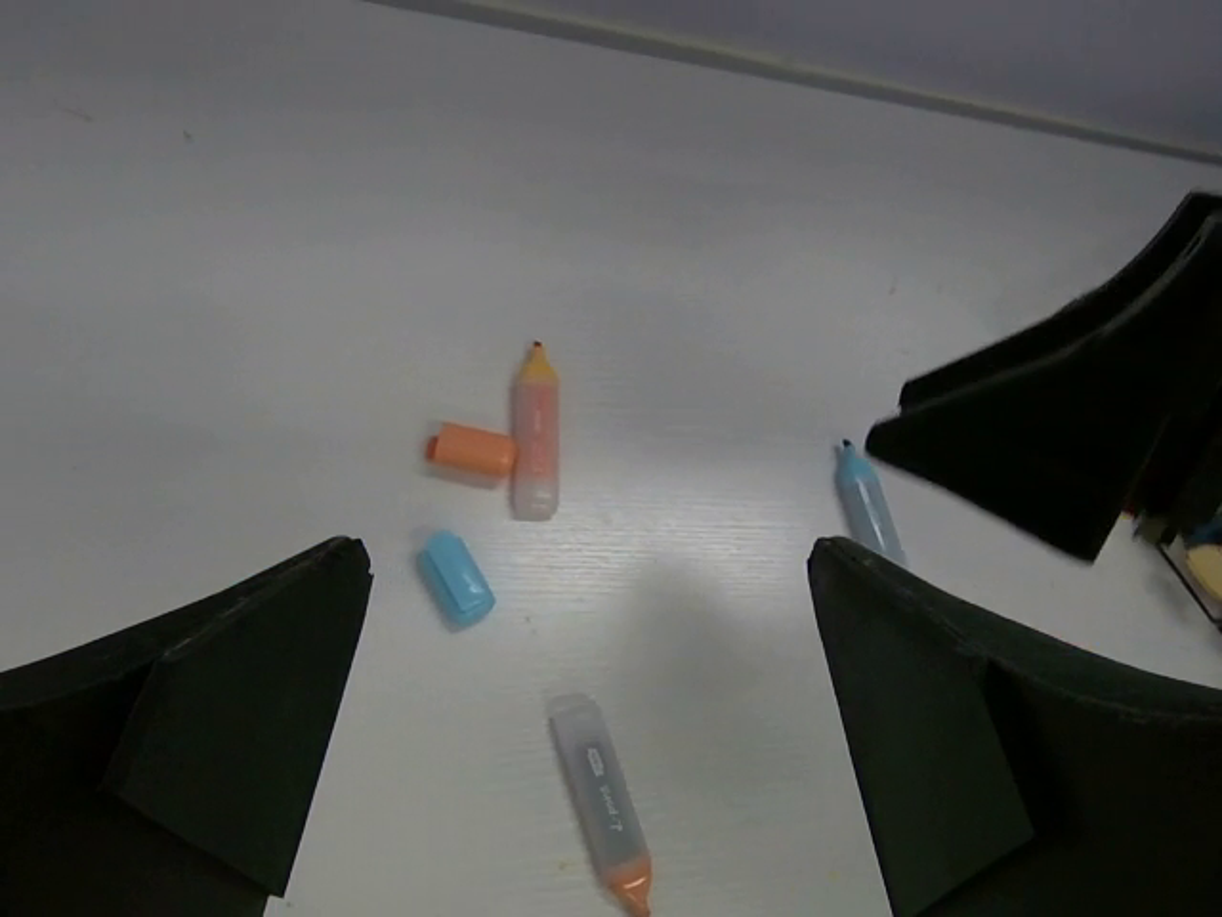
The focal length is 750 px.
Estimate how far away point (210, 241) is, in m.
0.40
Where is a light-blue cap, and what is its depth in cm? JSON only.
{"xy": [461, 591], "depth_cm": 35.5}
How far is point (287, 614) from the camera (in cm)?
11.6
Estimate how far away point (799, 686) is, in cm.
40.3
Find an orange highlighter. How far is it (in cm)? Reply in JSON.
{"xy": [537, 390], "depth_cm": 41.0}
